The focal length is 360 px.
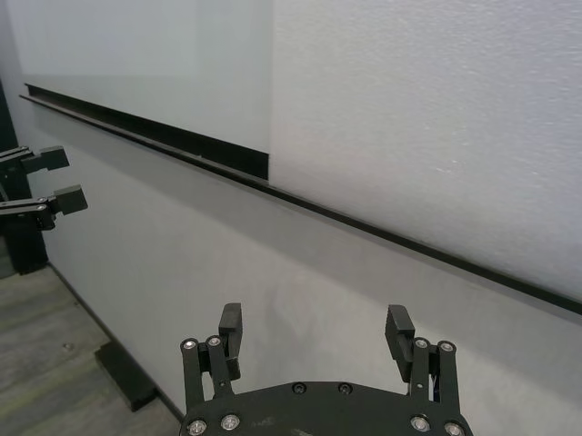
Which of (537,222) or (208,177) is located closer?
(537,222)

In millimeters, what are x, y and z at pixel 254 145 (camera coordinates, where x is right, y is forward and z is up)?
(-55, 538, 111)

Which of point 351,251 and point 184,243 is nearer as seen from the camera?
point 351,251

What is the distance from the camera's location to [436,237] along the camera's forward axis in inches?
16.12

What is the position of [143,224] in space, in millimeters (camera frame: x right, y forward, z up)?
(-364, 881, -12)

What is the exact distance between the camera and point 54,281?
1986 millimetres

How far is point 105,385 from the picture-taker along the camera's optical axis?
54.53 inches

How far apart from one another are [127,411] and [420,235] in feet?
4.370

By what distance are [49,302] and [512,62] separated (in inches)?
84.59

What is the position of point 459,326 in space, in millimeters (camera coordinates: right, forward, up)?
(209, 442, -132)

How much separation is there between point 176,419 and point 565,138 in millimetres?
1401

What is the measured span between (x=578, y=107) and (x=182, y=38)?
51.8 cm

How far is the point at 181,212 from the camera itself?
733 mm

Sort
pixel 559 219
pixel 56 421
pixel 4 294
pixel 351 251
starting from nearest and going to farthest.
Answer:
pixel 559 219
pixel 351 251
pixel 56 421
pixel 4 294

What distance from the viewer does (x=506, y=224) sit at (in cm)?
36.1

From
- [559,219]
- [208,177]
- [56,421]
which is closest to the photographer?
[559,219]

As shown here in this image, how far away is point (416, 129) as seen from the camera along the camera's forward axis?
0.384 metres

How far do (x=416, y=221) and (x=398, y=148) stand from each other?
8.7 centimetres

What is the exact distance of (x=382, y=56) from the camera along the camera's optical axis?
0.381 meters

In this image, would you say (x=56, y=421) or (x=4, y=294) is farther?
(x=4, y=294)

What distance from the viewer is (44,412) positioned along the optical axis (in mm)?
1275

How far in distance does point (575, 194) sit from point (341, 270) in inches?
11.44

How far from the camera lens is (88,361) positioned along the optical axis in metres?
1.491
